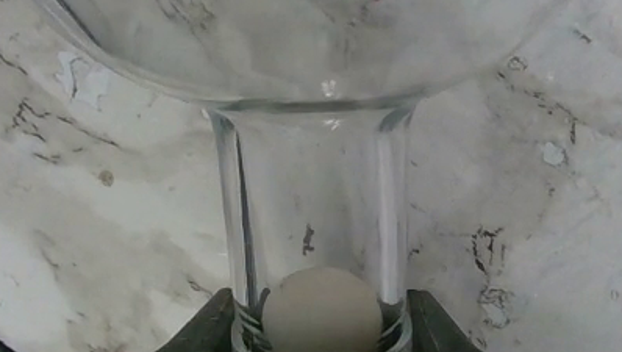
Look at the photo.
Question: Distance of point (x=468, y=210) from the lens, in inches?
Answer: About 6.5 inches.

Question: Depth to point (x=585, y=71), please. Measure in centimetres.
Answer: About 14.7 centimetres.

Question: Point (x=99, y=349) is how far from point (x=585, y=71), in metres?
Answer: About 0.154 metres.

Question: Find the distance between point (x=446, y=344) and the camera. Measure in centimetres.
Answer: About 10.6 centimetres.

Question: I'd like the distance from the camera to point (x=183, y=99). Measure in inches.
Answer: About 6.5 inches.

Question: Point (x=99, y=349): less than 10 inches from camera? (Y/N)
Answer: Y.

